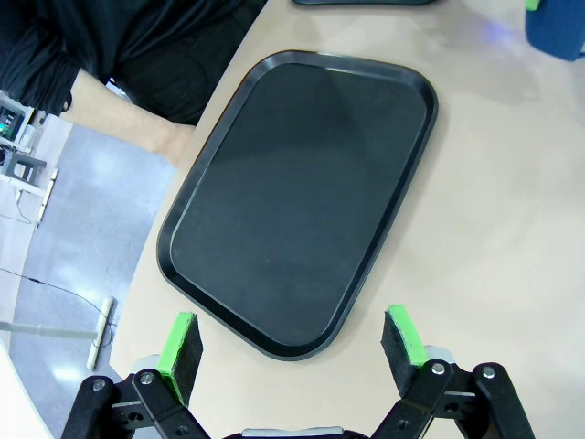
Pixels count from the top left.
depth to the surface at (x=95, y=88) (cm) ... 42.9
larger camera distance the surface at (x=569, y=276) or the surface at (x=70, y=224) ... surface at (x=70, y=224)
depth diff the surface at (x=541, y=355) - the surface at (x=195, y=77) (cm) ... -30.6
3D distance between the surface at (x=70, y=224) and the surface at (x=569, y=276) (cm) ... 267.7
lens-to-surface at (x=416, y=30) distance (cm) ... 35.8
